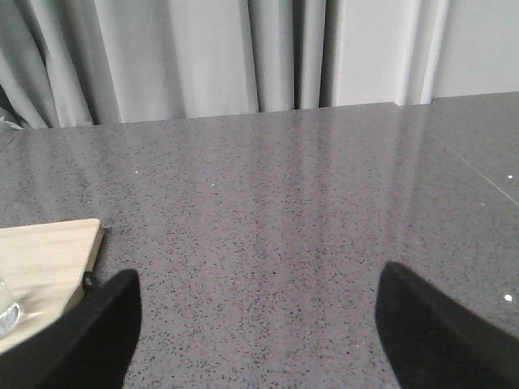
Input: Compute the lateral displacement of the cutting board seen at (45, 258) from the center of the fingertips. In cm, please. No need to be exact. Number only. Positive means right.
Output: -20
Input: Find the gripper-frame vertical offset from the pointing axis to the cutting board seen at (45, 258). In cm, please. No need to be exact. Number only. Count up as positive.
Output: -13
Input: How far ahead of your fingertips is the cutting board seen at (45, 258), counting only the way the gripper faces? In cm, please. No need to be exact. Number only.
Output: 24
